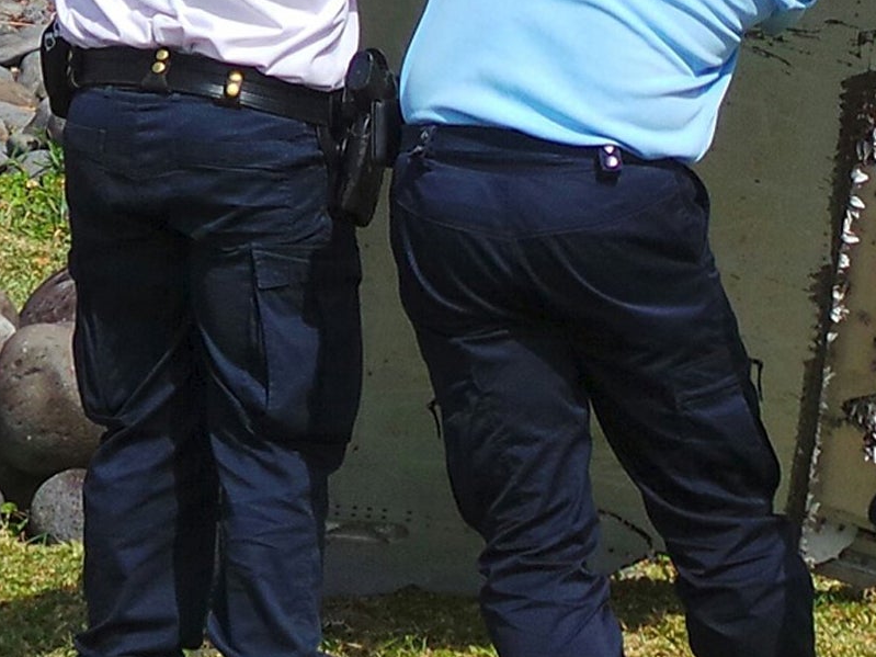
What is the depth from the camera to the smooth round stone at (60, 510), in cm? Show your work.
Opposite edges: (63, 470), (63, 543)
Physical span across the view ≈ 15.7 cm
Span in the image = 543 − 470 = 73 px
Focal length ≈ 5330 px
Distance from the camera = focal length × physical span ÷ span in the image = 5330 × 15.7 ÷ 73 = 1146.3 cm
